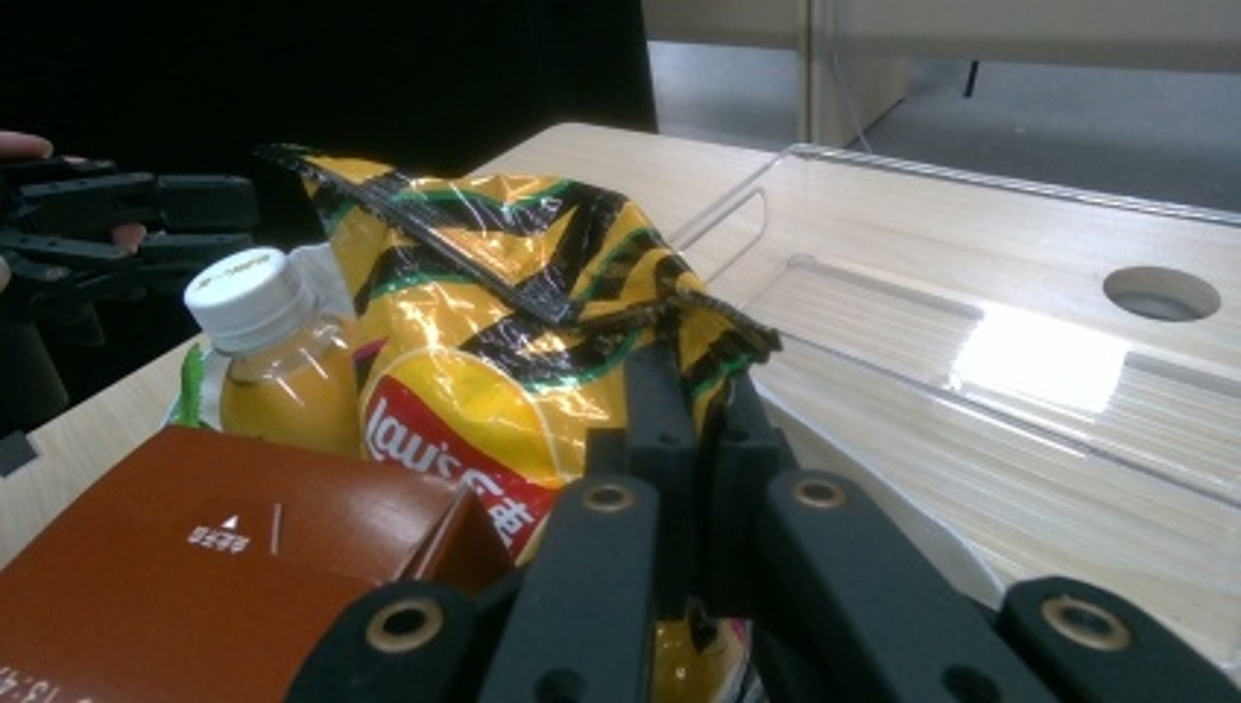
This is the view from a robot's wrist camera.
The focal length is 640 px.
Teleop here, how wide is the white cap at (247, 297) so I can set the jaws (cm)? Answer in a sentence.
The span of the white cap at (247, 297) from edge to edge is 2.9 cm.
Need depth of the bottle at (291, 382) from the camera. [cm] Answer in a sentence.
From where the picture was taken, the bottle at (291, 382) is about 18.4 cm away.
Any idea how far the bottle at (291, 382) is from the white cap at (247, 297) (cm)? Answer in a sentence.
A straight line from the bottle at (291, 382) to the white cap at (247, 297) would be 2.8 cm long.
